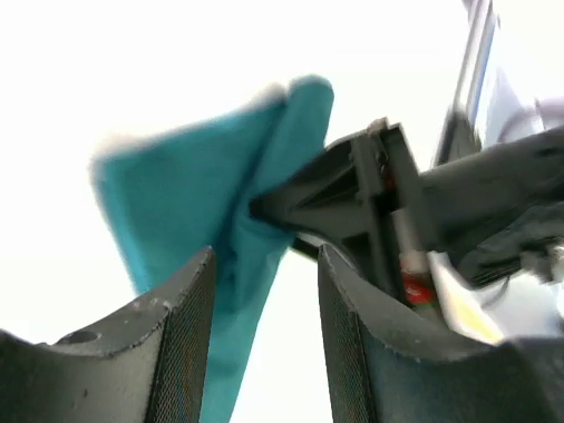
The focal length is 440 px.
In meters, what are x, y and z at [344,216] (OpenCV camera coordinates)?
(0.031, 0.002, 0.217)

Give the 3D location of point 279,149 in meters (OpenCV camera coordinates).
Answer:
(-0.002, -0.041, 0.287)

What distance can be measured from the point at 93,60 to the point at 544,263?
235 mm

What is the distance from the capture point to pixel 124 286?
22.8cm

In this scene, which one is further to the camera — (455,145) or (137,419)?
(455,145)

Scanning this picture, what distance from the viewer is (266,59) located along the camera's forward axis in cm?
30.2

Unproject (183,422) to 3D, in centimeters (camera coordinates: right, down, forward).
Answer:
(-2.1, 4.6, 9.5)

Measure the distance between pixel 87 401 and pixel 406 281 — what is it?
0.502 ft

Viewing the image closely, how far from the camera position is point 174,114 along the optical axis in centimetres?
25.0

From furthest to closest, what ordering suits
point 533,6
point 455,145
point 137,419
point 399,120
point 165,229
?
point 533,6, point 455,145, point 399,120, point 165,229, point 137,419

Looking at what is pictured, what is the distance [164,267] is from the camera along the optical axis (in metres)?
0.241

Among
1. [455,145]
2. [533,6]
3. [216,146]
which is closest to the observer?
[216,146]

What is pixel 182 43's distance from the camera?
255mm

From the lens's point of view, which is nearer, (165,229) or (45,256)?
(45,256)

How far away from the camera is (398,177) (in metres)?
0.206

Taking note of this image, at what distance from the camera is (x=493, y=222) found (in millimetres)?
187

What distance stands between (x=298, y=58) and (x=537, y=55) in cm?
48.5

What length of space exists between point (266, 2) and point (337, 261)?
0.785ft

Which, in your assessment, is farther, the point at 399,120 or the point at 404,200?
the point at 399,120

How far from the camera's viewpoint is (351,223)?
21.2cm

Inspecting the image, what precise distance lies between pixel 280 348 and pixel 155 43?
0.701 ft

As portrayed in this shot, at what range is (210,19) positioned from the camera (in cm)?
26.9

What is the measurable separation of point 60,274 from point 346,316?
0.165 meters
